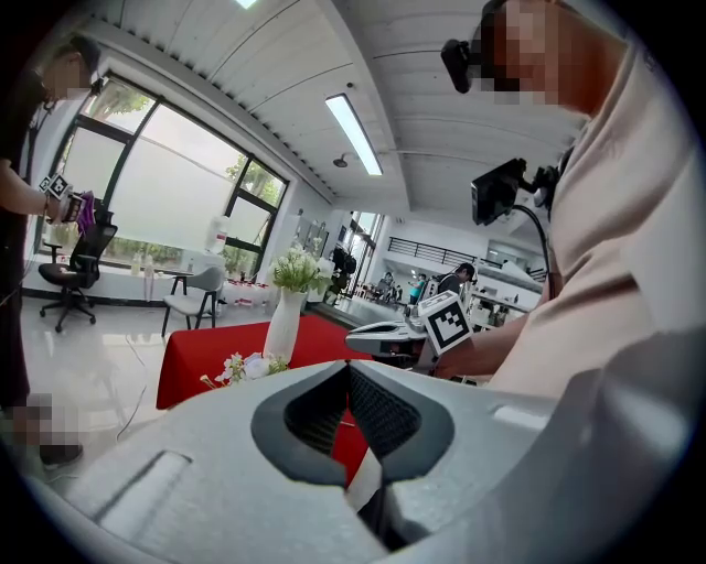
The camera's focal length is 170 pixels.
Input: What distance separates the spot at (448, 198) from the camera? No need to be exact. Tell me briefly.
Output: 2.5 meters.
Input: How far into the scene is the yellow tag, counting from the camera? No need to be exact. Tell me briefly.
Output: This photo doesn't show any yellow tag.
Input: Is a vase in the frame?
Output: yep
